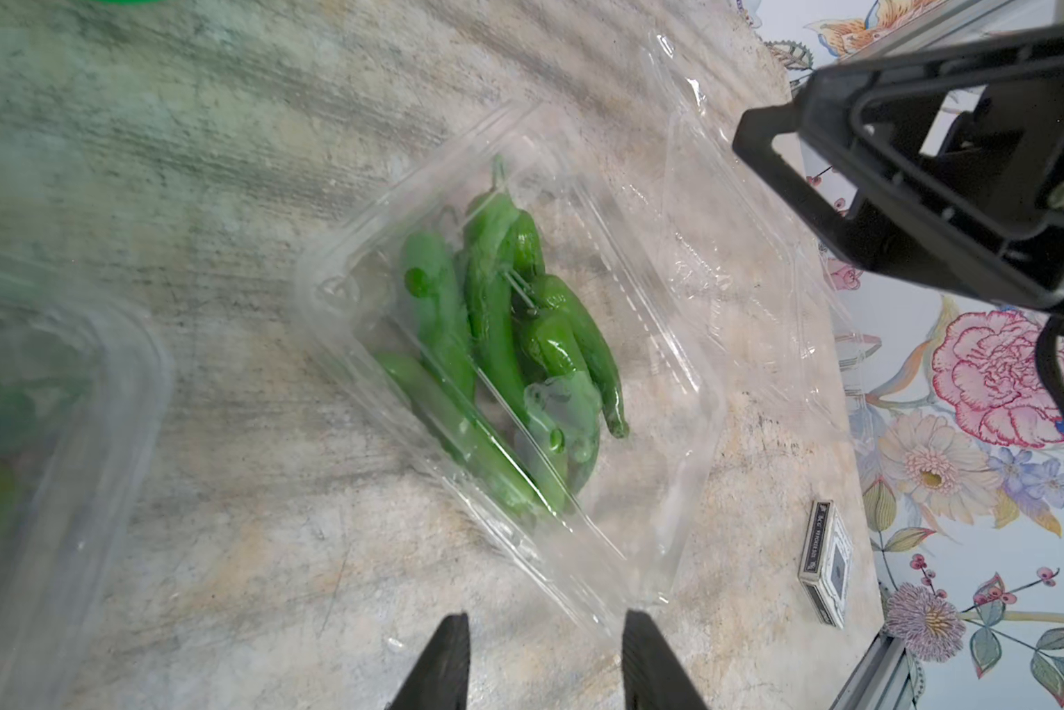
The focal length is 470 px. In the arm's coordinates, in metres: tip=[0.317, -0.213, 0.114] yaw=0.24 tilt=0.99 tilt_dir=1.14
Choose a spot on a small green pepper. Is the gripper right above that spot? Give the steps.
Small green pepper: pixel (553, 298)
Going straight down, the gripper lands at: (351, 582)
Gap right in the image: about 0.053 m
Gap up in the image: about 0.102 m
Image right, in the arm's axes = (cos(yaw), sin(yaw)) = (cos(0.24), sin(0.24)) = (0.971, 0.238)
Image up, in the arm's axes = (-sin(yaw), cos(yaw)) = (-0.238, 0.971)
Move = gap right * image right + gap up * image up = 0.053 * (0.971, 0.238) + 0.102 * (-0.238, 0.971) = (0.027, 0.112) m
New position = tip + move = (0.317, -0.213) + (0.027, 0.112) = (0.344, -0.101) m
Distance to move = sqrt(0.027^2 + 0.112^2) = 0.115 m
Lined up (within 0.02 m)? 0.115 >= 0.02, so no
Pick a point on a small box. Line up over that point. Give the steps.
Small box: pixel (827, 553)
Going straight down, the gripper lands at: (351, 582)
Gap right in the image: about 0.435 m
Gap up in the image: about -0.019 m, after correcting for the viewing angle (in raw pixels, the point is above the landing spot)
Image right, in the arm's axes = (cos(yaw), sin(yaw)) = (cos(0.24), sin(0.24)) = (0.971, 0.238)
Image up, in the arm's axes = (-sin(yaw), cos(yaw)) = (-0.238, 0.971)
Move = gap right * image right + gap up * image up = 0.435 * (0.971, 0.238) + (-0.019) * (-0.238, 0.971) = (0.427, 0.085) m
New position = tip + move = (0.317, -0.213) + (0.427, 0.085) = (0.744, -0.128) m
Distance to move = sqrt(0.427^2 + 0.085^2) = 0.435 m
Lined up before moving (within 0.02 m)? 0.435 >= 0.02, so no
